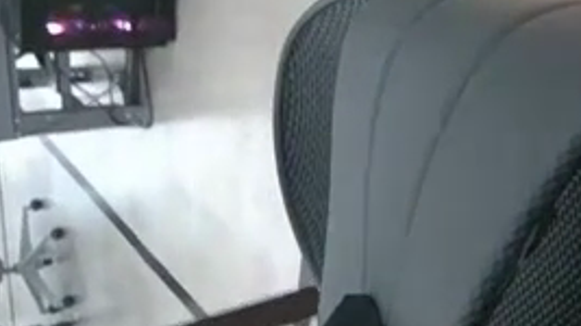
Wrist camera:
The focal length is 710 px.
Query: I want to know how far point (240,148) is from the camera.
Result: roughly 210.8 centimeters
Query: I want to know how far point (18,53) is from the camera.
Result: roughly 229.8 centimeters
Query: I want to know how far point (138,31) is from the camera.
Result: roughly 231.1 centimeters
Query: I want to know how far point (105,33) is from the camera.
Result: roughly 227.3 centimeters
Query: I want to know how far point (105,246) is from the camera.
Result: roughly 324.5 centimeters
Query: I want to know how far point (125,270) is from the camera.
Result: roughly 308.2 centimeters
